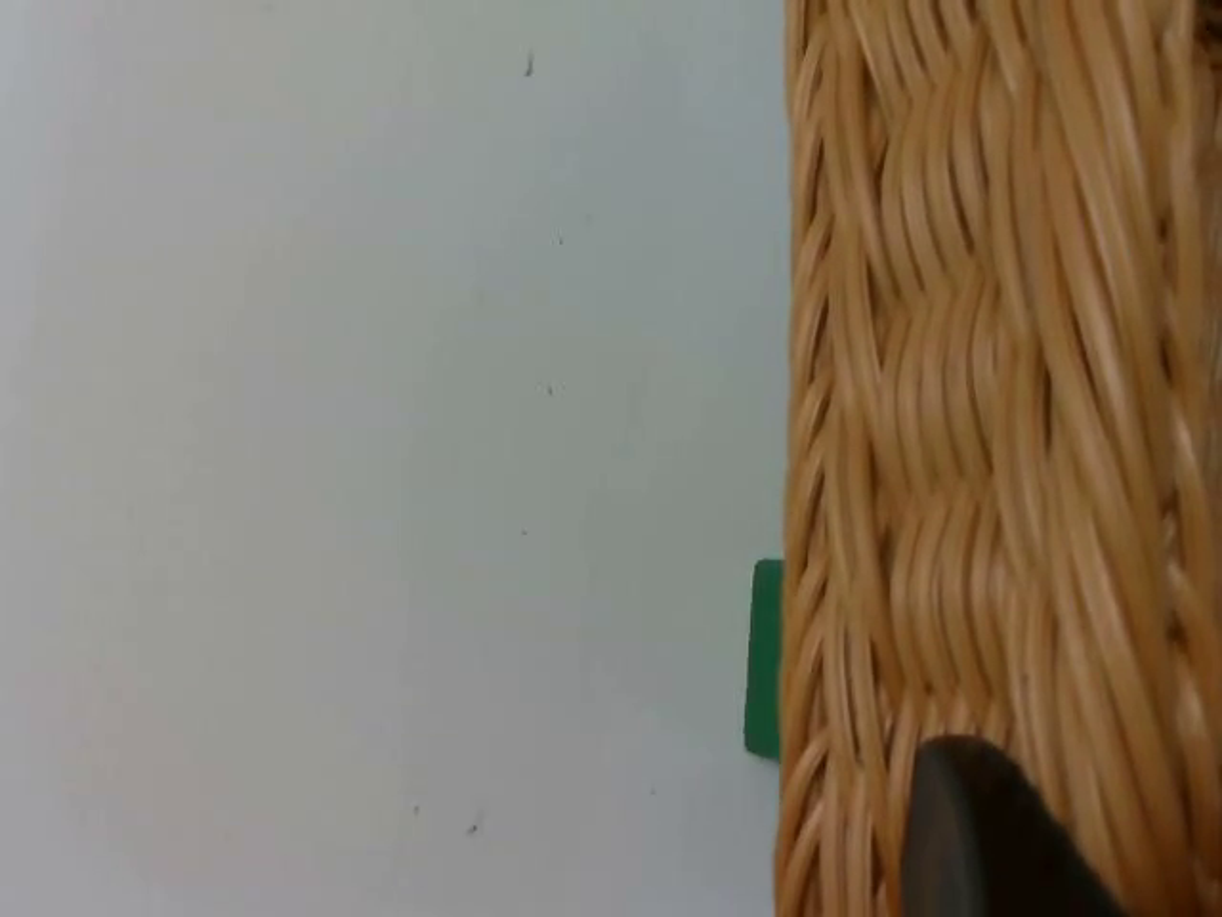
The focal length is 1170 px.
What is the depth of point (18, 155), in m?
0.236
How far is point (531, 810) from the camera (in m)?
0.282
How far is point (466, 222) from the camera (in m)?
0.285
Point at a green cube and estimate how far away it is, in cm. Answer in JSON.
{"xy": [764, 660], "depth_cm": 30.2}
